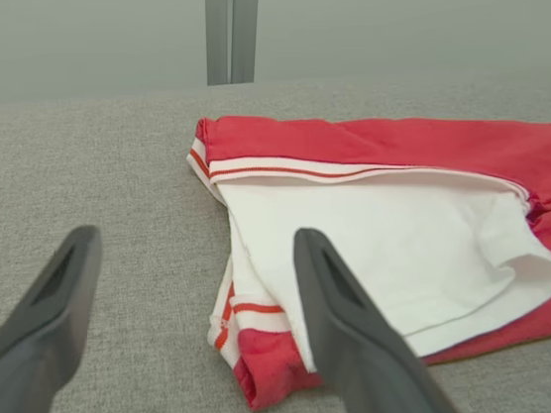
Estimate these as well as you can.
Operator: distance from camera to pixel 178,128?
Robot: 365 mm
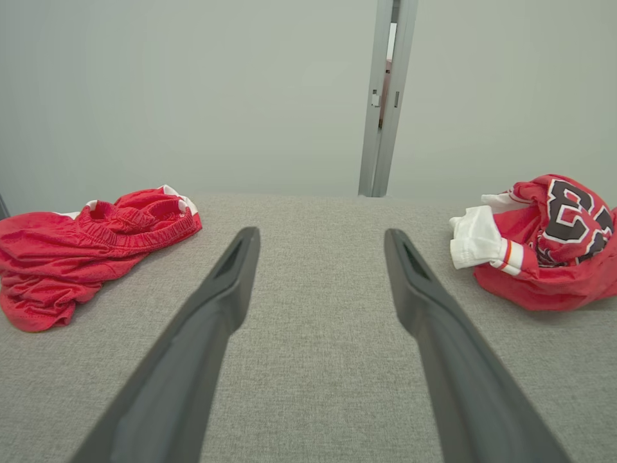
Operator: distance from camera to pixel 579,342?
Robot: 255 mm
